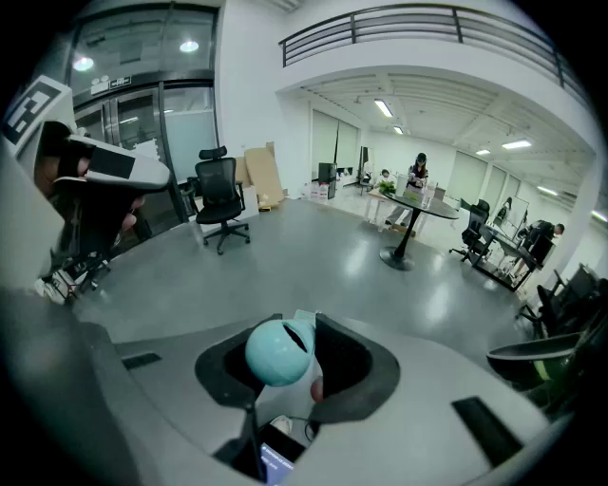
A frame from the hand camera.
Q1. What distance separates the point at x=259, y=244 from the camera?
(A) 0.82 metres
(B) 2.39 metres
(C) 1.17 metres
(D) 1.67 metres
A1. D

Q2. How far back from the lens is the point at x=206, y=144?
(A) 1.07 metres
(B) 1.84 metres
A2. B

Q3. Does the point at x=325, y=167 lie farther from the camera than the point at x=327, y=242?
(A) Yes
(B) No
A3. A

